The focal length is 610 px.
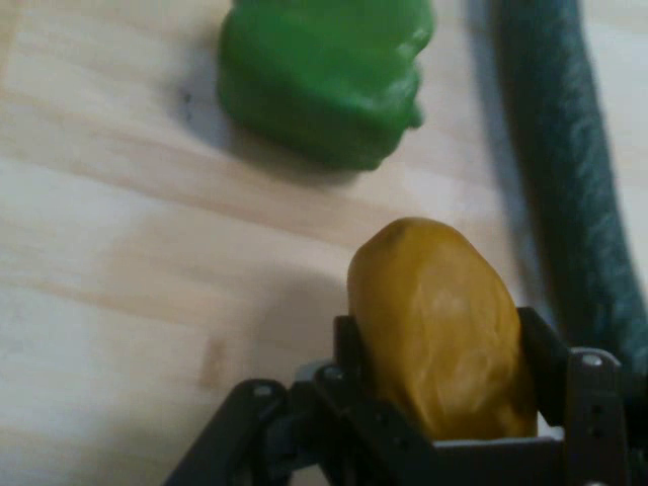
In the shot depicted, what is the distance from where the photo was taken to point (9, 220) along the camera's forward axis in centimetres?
23.1

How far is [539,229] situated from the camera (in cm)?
28.1

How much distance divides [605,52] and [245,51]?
209 millimetres

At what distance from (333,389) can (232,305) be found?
0.387 ft

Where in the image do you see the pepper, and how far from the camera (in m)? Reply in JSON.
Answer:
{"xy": [324, 76], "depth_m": 0.227}

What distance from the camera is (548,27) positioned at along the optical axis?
281 millimetres

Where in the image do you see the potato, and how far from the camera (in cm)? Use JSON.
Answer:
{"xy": [440, 323], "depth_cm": 15.5}

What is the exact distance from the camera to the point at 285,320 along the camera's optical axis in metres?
0.245

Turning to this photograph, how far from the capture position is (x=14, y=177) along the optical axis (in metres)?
0.236

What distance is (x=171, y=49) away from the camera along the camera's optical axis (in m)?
0.269

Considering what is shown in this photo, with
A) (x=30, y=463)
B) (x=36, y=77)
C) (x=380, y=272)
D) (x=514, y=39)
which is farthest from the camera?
(x=514, y=39)

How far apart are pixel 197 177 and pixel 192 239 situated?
0.089ft

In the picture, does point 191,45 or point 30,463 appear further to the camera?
point 191,45

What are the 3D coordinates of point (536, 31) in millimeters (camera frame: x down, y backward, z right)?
(-97, -284, 97)

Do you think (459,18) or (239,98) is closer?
(239,98)

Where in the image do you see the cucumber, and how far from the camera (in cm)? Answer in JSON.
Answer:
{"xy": [577, 183], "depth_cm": 26.2}

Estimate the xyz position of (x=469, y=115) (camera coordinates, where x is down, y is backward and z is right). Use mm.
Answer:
(-61, -297, 70)

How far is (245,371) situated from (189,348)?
0.075 ft

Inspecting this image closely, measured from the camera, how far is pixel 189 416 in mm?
225

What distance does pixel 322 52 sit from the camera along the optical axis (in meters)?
0.228
